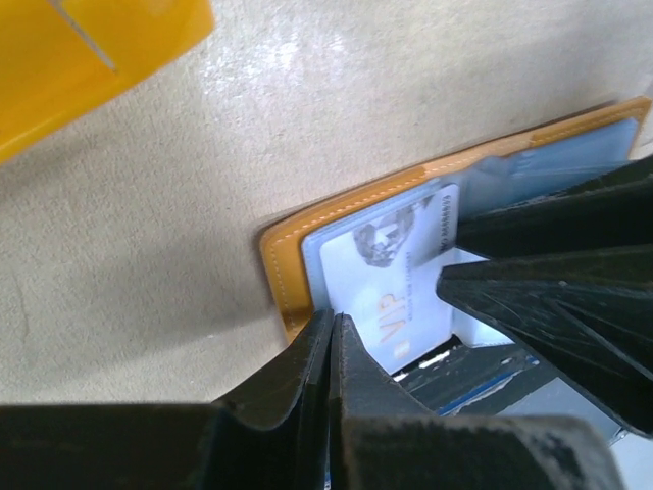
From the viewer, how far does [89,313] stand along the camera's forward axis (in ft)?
0.393

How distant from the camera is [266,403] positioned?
0.075 m

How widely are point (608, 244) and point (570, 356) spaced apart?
0.039 metres

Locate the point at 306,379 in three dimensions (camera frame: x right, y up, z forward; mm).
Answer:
(-4, -27, 87)

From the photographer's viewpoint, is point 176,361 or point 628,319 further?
point 176,361

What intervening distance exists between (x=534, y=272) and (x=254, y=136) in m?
0.088

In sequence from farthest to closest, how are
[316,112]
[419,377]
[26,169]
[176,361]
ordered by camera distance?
[419,377], [176,361], [316,112], [26,169]

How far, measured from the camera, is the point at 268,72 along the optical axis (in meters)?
0.103

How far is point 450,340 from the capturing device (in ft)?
0.717

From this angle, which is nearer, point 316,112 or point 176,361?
point 316,112

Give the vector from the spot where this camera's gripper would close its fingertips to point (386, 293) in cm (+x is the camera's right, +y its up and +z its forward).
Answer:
(2.0, 0.8, 1.2)

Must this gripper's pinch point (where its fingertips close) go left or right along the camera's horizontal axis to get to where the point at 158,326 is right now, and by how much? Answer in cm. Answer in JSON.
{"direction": "left", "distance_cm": 5.2}

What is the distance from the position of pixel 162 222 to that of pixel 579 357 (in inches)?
5.22

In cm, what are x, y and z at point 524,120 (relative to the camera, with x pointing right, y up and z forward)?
(7.0, 4.4, 15.0)

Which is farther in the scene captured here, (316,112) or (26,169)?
(316,112)

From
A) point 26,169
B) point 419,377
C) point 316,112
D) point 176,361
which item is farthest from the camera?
point 419,377

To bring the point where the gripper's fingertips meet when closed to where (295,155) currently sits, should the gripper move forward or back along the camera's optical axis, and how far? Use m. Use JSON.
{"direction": "back", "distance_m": 0.029}

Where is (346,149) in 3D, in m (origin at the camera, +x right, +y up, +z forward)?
(0.006, 0.027, 0.125)

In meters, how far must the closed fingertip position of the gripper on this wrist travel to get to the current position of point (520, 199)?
0.087

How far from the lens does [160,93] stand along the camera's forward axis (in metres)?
0.095

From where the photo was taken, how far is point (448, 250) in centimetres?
16.4

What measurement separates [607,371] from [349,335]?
0.288 feet

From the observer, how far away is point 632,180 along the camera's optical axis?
0.126 metres

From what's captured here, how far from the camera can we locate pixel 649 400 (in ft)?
0.420

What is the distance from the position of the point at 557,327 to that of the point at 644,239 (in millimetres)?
38

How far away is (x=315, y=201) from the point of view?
0.131 meters

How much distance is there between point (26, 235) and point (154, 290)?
0.034 metres
